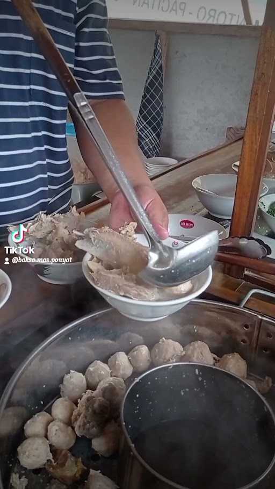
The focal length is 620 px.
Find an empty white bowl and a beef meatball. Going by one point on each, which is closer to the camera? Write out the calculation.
Empty white bowl: pixel (222, 192), depth ≈ 131.8 cm
Beef meatball: pixel (34, 452), depth ≈ 80.0 cm
Compare the depths: 80.0 < 131.8
Answer: beef meatball
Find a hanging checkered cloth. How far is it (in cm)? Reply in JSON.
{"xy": [151, 106], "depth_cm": 237.3}
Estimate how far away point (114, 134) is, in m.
1.206
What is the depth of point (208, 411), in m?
0.837
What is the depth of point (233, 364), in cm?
89.7
